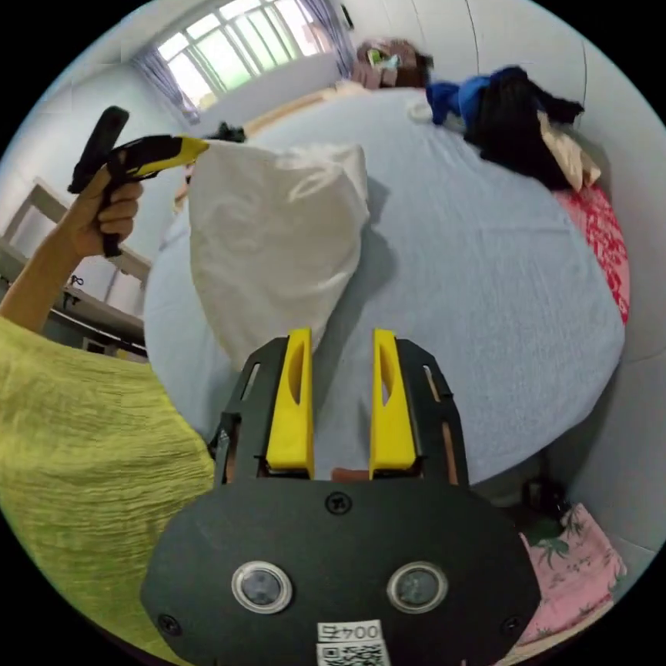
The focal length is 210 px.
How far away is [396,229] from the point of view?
0.597 metres

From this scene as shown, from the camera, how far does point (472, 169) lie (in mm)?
554

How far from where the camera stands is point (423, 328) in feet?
1.596

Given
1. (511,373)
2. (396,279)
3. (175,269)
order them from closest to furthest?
(511,373), (396,279), (175,269)

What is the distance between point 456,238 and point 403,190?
274mm

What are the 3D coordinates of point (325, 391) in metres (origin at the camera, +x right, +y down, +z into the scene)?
(-0.019, 0.143, 0.514)

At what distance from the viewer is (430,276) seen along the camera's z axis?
0.521 metres

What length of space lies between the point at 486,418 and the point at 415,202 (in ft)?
2.185

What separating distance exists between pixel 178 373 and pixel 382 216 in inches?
36.70

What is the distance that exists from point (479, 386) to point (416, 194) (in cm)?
63.5

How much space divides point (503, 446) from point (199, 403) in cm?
88.3

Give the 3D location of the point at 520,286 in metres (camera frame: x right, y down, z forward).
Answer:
(0.498, -0.132, 0.433)

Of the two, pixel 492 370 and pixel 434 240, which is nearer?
pixel 492 370

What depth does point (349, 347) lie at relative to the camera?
1.741 feet

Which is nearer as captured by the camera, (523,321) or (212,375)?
(523,321)

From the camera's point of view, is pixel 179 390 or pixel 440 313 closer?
pixel 440 313

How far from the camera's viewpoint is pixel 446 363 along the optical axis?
1.456 ft

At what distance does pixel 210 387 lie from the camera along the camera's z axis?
62.8cm

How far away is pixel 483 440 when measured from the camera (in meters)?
0.360

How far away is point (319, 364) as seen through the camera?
0.542 meters

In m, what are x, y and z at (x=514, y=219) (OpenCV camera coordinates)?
(0.584, -0.378, 0.485)

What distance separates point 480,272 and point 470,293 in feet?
0.257

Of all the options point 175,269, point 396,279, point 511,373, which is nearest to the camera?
point 511,373
